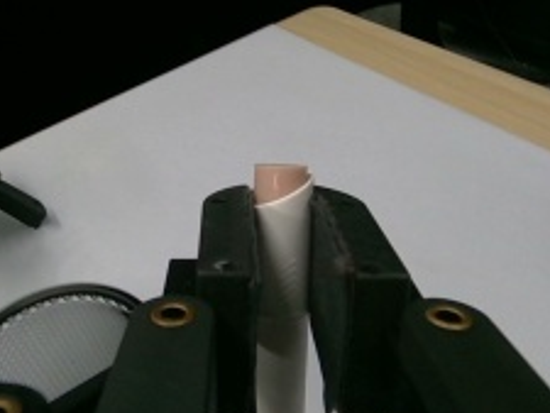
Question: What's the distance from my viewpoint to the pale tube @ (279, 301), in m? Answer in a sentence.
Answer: Looking through the camera, the pale tube @ (279, 301) is about 0.10 meters away.

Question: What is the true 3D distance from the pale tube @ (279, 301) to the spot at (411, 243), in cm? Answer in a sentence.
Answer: The segment joining the pale tube @ (279, 301) and the spot at (411, 243) has a length of 25 centimeters.

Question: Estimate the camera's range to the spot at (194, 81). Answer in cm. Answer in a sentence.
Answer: The spot at (194, 81) has a depth from the camera of 51 centimeters.

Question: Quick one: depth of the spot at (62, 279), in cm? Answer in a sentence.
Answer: The camera sees the spot at (62, 279) at a depth of 35 centimeters.

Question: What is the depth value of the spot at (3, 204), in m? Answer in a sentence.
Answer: The z-distance from the camera to the spot at (3, 204) is 0.37 meters.

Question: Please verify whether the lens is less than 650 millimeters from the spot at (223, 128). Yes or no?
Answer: yes

